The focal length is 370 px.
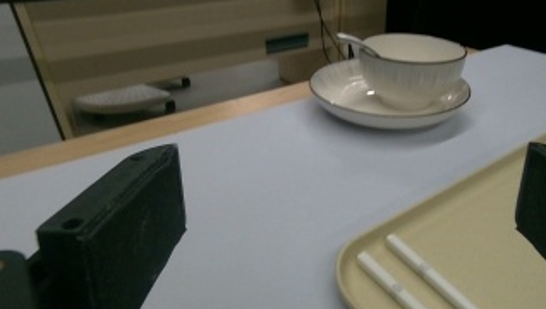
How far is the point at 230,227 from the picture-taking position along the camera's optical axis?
27.3 cm

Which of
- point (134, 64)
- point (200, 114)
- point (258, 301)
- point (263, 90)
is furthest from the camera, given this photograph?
point (263, 90)

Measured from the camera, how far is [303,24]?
1561mm

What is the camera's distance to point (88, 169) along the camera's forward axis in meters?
0.353

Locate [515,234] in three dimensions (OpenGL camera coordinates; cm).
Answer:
(16.5, -5.4, -23.9)

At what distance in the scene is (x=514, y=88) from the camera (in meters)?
0.455

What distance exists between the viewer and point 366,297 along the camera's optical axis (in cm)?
20.9

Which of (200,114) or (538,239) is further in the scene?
(200,114)

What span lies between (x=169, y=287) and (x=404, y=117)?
0.793ft

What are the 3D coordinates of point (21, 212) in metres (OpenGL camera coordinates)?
(-0.191, -0.043, -0.305)

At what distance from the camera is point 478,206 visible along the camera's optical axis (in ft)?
0.867

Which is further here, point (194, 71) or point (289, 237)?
point (194, 71)

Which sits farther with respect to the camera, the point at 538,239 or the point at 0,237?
the point at 0,237

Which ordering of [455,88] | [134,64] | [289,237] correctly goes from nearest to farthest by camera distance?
[289,237] → [455,88] → [134,64]

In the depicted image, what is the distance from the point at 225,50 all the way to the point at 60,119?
615mm

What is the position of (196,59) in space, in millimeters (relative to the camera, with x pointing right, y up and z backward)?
(-285, 360, -1424)

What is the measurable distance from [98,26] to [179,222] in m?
1.321

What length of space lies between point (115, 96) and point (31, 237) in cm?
162.7

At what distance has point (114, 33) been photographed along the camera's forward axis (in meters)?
1.255

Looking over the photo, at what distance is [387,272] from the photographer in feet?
0.708

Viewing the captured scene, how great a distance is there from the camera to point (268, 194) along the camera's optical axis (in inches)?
11.88

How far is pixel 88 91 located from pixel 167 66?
10.75 inches

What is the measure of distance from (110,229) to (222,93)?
2.018 meters
